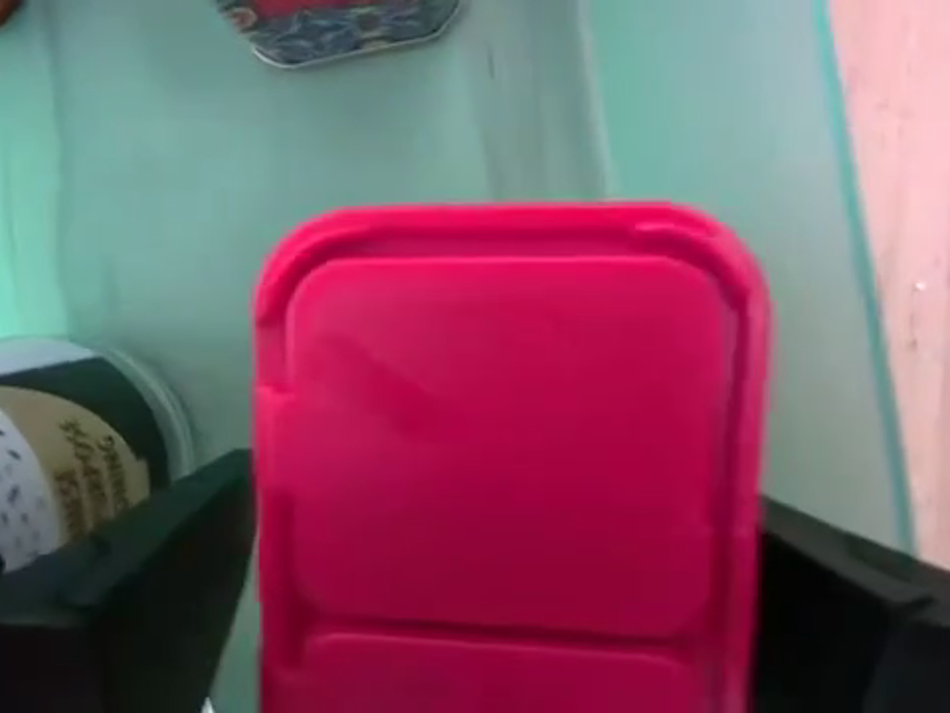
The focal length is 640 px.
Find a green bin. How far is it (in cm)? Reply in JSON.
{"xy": [406, 137], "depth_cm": 13.7}
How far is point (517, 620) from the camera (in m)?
0.075
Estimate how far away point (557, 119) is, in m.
0.132
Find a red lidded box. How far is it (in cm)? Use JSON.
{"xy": [505, 397], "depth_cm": 7.2}
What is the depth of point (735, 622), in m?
0.073
